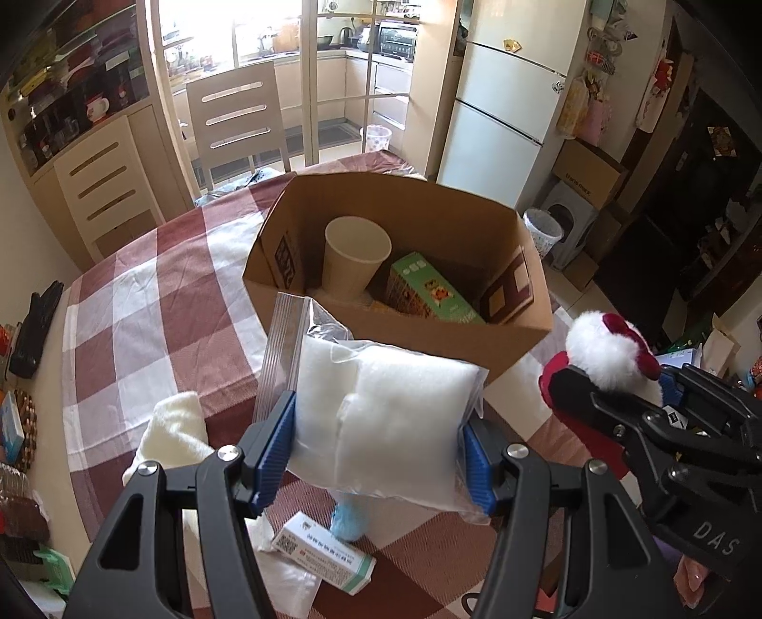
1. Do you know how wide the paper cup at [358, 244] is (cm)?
6.5 cm, roughly.
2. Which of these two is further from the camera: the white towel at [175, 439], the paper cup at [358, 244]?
The paper cup, it's more distant.
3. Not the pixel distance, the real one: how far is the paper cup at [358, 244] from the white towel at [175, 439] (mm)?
It's about 283 mm.
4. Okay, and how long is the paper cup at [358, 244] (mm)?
It measures roughly 93 mm.
